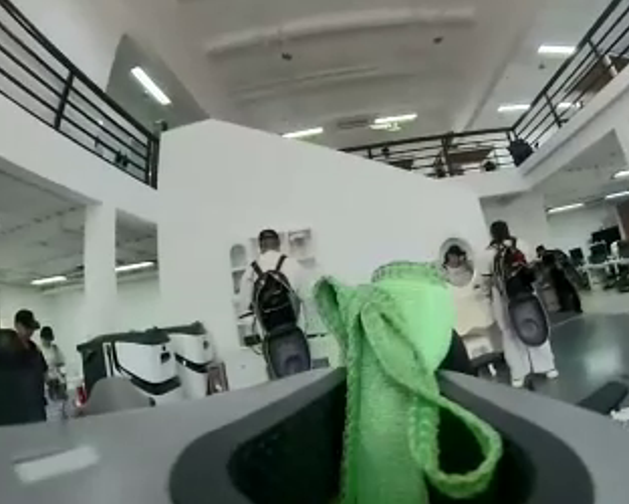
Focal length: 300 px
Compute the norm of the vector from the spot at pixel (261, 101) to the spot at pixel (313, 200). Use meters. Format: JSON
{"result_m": 4.98}

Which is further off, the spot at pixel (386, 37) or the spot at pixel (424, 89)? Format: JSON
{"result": "spot at pixel (424, 89)"}

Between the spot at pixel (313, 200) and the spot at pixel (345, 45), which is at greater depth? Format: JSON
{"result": "spot at pixel (345, 45)"}

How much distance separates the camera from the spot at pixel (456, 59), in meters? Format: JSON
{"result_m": 5.78}

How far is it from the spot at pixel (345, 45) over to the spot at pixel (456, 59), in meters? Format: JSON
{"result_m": 2.69}

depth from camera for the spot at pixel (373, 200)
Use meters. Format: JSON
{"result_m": 3.38}

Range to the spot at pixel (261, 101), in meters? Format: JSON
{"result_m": 7.14}

